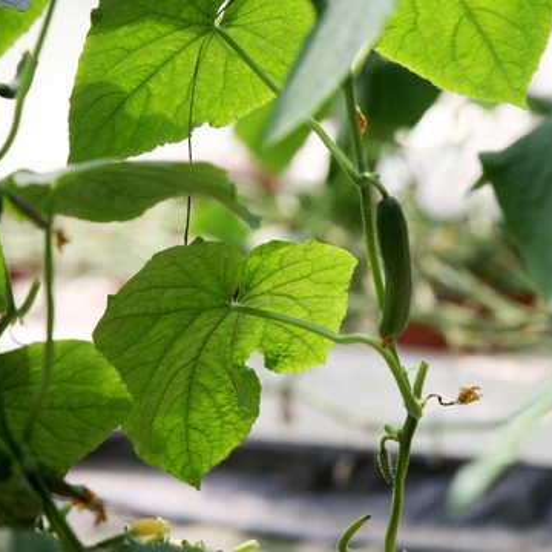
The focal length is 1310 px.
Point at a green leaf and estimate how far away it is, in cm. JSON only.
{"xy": [213, 342], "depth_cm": 84.8}
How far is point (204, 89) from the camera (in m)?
0.879
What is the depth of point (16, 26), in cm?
89.3
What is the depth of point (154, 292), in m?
0.812
